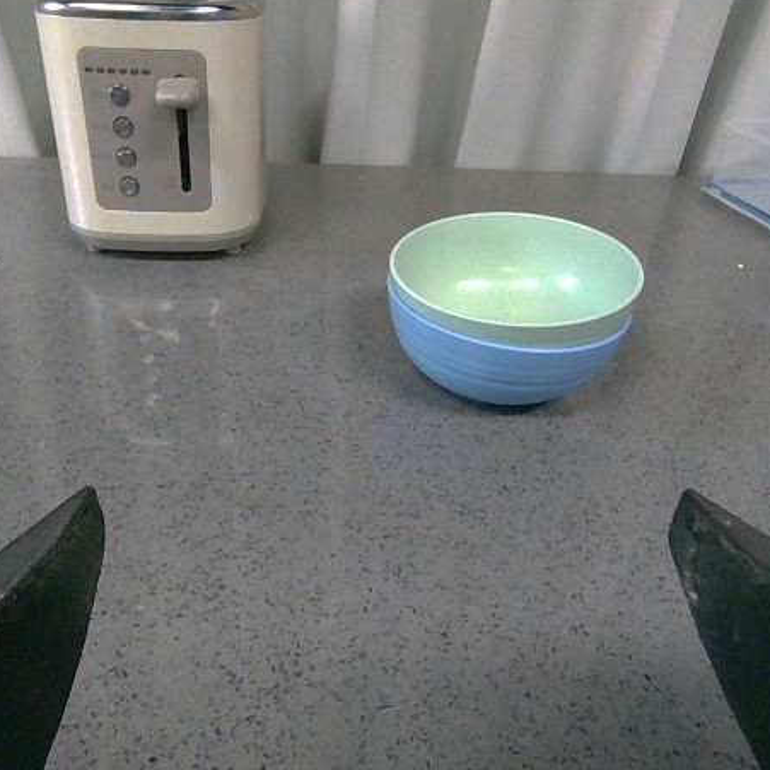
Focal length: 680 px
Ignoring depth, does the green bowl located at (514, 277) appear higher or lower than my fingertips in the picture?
The green bowl located at (514, 277) is higher in the picture.
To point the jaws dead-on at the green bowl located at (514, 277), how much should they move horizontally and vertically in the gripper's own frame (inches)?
Shift 4.7 inches right and 3.9 inches down.
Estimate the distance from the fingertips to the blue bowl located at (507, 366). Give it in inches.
10.2 inches.
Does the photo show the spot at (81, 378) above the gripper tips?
Yes.
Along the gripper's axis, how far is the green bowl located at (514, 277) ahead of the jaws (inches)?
Still 13.2 inches.
